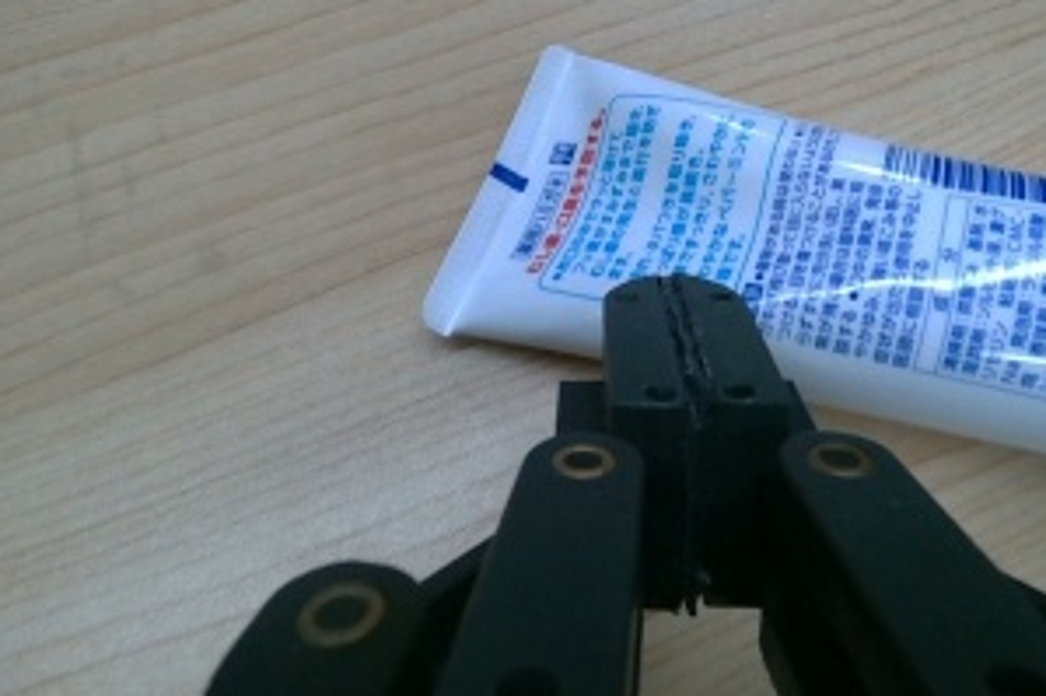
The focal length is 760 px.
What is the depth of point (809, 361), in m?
0.12
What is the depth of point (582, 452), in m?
0.07
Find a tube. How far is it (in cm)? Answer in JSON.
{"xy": [932, 281], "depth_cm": 11.9}
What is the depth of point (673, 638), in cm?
11.4
